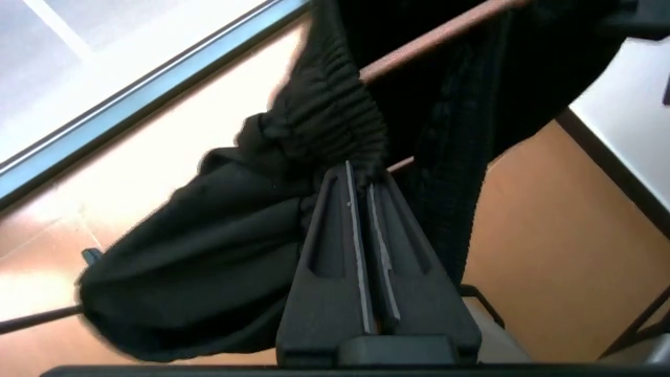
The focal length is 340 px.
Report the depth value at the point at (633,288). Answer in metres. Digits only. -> 1.279
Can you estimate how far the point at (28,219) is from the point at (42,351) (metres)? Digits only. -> 0.416
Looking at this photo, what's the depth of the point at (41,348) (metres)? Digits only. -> 1.052
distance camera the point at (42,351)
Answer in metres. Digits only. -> 1.050
